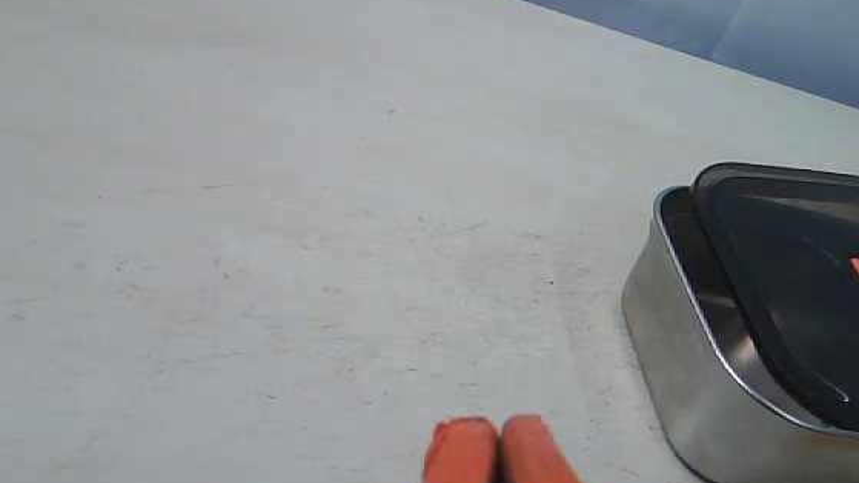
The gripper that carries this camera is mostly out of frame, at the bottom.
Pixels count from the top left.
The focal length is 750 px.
* **the lid left or right of hand:** right
* **the lid camera range (cm):** 32.0
